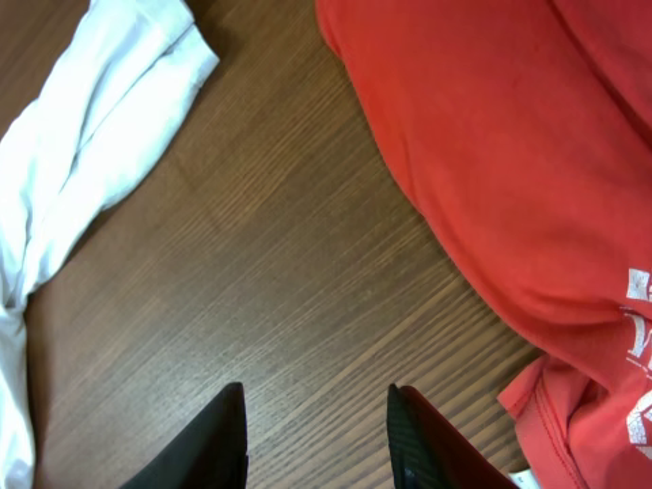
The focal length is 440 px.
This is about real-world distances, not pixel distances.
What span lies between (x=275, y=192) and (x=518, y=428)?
200 mm

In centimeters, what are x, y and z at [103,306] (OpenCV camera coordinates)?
(-17.7, 4.9, 35.1)

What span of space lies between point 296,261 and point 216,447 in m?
0.223

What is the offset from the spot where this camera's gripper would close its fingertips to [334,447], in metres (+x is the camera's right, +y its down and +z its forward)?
(0.006, 0.094, 0.183)

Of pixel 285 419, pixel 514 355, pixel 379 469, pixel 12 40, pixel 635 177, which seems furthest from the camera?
pixel 12 40

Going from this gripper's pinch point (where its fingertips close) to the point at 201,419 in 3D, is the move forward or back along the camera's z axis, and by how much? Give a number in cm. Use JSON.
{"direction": "back", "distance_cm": 2.0}

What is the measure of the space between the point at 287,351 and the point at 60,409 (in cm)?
22.1

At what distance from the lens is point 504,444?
0.242 m

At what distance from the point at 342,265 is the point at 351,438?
0.108 metres

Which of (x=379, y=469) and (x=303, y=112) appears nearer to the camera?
(x=379, y=469)

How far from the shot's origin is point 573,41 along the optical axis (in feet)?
0.711

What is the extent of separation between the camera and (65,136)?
0.349 meters

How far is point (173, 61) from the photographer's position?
0.317 metres

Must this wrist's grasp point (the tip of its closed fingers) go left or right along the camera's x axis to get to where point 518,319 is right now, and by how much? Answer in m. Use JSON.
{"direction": "right", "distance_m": 0.100}

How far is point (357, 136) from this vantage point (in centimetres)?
27.7

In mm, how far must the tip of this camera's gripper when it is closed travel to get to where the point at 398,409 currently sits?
16

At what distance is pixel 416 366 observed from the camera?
26.1cm

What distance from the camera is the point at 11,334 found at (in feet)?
1.236

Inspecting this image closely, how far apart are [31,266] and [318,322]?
25.8 cm

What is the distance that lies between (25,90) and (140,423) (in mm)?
308

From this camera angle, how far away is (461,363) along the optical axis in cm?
25.1

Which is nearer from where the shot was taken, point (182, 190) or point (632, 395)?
point (632, 395)

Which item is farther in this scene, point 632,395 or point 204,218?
point 204,218

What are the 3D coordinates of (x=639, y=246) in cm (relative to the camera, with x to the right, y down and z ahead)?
(14.6, 0.1, 20.2)

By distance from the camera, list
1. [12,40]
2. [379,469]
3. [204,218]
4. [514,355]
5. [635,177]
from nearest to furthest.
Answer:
[635,177] < [514,355] < [379,469] < [204,218] < [12,40]

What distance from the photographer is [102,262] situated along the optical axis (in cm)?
35.3

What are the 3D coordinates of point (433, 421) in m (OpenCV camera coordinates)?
(0.018, 0.030, 0.074)
